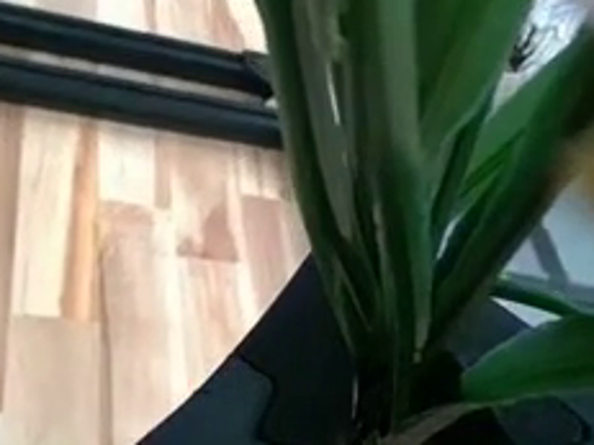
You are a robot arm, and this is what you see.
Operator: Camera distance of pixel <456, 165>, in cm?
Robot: Roughly 7.4 cm.
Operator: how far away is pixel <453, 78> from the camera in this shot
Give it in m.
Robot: 0.069 m.
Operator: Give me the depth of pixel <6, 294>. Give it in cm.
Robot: Its depth is about 41.6 cm.
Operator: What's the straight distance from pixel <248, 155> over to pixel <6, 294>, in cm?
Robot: They're about 19.1 cm apart.
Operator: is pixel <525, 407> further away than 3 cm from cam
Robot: Yes
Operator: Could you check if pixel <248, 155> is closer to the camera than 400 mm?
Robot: No
